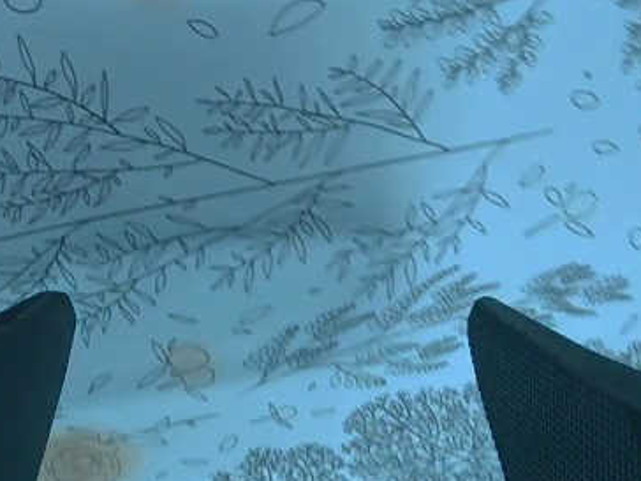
Prompt: Pixel (456, 466) vs pixel (416, 103): is the first one nearer the camera? Answer yes or no.
Response: No.

Prompt: How far back from the lens is pixel (53, 252)?
Response: About 0.152m from the camera.

Prompt: Determine the distance from pixel (462, 332) to pixel (416, 103).
Response: That's roughly 0.073m.

Prompt: How far is pixel (210, 314) from where the picture was taken?
Response: I'd estimate 0.172m.

Prompt: How far does the camera sit from pixel (279, 233)?
Response: 0.162m.

Prompt: Is pixel (462, 332) more than 0.09m from where the picture was taken? Answer yes or no.
Response: Yes.

